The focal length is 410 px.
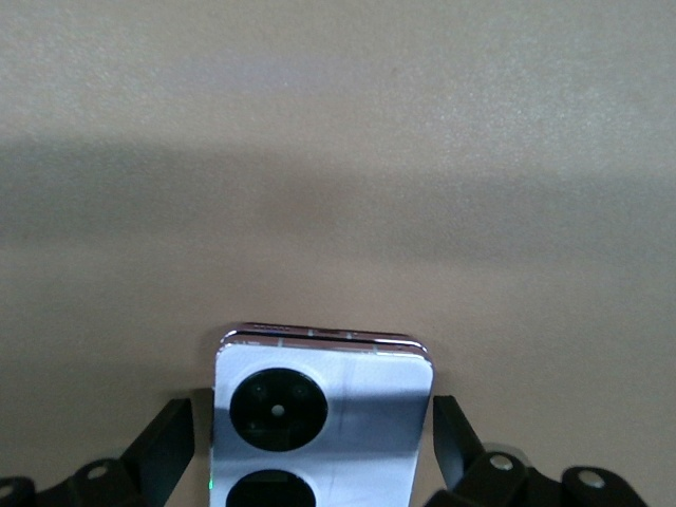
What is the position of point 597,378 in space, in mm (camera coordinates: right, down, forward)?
(101, 48, 159)

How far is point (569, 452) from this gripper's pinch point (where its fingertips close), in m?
0.107

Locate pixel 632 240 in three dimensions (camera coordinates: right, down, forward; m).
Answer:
(0.105, -0.005, 0.145)

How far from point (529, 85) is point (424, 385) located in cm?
10.4

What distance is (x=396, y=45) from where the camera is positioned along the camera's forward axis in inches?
4.91

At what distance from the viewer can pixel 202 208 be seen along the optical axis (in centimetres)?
13.3

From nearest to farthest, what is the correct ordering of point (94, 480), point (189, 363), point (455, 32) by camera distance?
point (94, 480), point (455, 32), point (189, 363)

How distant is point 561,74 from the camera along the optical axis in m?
0.130

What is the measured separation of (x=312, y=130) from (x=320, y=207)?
0.025 meters

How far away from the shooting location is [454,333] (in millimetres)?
150

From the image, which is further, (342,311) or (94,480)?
(342,311)

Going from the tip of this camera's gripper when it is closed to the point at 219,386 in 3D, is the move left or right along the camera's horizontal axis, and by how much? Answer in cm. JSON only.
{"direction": "left", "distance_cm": 2.8}

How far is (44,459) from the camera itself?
5.98 inches

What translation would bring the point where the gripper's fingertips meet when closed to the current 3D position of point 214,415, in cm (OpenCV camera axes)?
(-3.0, -0.8, -3.3)

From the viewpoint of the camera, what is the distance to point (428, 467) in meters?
0.164

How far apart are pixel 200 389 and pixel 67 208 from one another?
0.076 meters

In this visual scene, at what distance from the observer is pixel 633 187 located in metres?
0.141

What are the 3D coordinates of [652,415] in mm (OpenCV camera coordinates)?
(127, 65, 165)

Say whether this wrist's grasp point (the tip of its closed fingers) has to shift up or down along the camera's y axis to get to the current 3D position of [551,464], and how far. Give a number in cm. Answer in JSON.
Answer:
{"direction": "down", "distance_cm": 2.7}

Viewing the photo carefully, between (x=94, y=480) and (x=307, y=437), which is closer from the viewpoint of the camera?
(x=94, y=480)

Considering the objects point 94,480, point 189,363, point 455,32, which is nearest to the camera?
point 94,480

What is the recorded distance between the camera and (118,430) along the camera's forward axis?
0.495ft

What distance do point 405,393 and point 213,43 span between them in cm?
12.6

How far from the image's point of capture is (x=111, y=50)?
0.393 ft

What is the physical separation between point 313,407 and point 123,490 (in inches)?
2.24

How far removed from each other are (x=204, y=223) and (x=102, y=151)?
37mm

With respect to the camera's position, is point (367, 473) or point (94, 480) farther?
point (367, 473)
